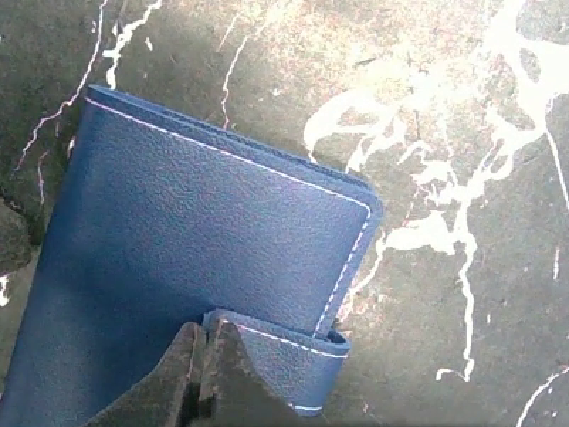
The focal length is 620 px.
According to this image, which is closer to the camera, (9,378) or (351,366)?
(9,378)

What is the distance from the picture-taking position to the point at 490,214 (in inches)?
6.75

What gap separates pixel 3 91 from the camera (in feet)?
0.487

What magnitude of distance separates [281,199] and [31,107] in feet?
0.216

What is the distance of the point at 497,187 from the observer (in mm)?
170

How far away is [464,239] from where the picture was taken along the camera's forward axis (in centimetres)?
17.2

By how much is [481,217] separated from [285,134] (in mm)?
58

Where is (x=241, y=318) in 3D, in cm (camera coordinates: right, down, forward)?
(-1.1, 2.6, 15.3)

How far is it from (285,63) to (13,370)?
0.349ft

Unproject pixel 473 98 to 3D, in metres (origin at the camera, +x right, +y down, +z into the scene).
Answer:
(0.048, -0.029, 0.164)

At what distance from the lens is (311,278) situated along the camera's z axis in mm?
154

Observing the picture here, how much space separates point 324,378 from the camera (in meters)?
0.159

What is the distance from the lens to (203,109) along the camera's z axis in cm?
15.5

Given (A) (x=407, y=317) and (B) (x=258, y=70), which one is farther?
(A) (x=407, y=317)

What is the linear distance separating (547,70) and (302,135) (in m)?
0.064

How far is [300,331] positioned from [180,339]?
0.042m

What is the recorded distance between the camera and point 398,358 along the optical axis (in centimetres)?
17.8

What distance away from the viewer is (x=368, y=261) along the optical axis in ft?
0.558

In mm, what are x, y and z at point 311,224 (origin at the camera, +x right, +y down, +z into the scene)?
(6, 3, 151)

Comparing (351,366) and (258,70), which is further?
(351,366)

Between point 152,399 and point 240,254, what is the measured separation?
0.203 ft
